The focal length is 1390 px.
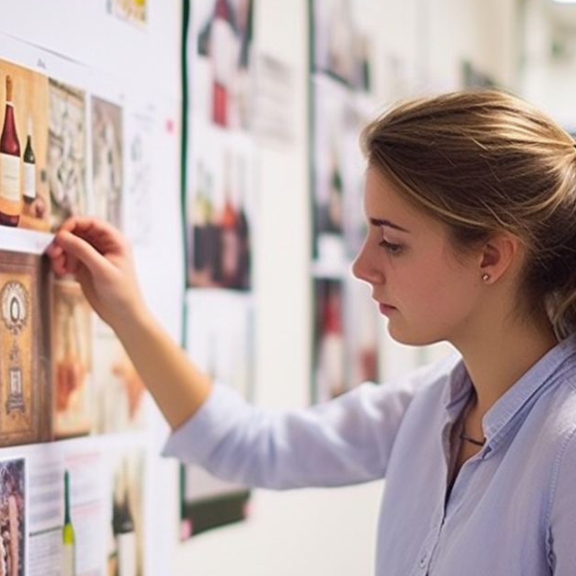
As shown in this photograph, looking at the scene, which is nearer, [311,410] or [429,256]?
[429,256]

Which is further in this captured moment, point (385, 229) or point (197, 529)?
point (197, 529)

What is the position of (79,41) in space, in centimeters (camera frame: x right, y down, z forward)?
(-24, -29, 162)

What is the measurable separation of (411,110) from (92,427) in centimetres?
53

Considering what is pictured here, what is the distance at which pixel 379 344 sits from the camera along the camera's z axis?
10.4 ft

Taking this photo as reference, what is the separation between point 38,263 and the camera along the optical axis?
1.54 meters

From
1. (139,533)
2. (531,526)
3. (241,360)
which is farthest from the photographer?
(241,360)

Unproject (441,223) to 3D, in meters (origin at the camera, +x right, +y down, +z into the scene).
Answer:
(0.17, -0.07, 1.55)

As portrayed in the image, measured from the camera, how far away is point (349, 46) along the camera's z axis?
2882 mm

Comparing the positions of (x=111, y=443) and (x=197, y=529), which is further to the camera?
(x=197, y=529)

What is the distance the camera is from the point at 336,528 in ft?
9.09

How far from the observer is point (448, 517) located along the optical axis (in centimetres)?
159

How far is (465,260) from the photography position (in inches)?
61.2

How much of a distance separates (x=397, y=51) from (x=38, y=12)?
1.90m

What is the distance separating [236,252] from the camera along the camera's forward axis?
2.22m

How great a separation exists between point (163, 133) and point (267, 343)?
25.3 inches

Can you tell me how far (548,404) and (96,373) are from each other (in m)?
0.54

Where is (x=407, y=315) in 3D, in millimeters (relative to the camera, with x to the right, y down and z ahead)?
(135, 32, 1580)

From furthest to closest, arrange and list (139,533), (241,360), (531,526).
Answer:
1. (241,360)
2. (139,533)
3. (531,526)

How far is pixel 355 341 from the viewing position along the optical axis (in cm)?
295

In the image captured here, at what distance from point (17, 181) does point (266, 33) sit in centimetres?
98

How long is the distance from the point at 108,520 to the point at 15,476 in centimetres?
24

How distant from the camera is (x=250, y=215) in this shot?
2289 millimetres
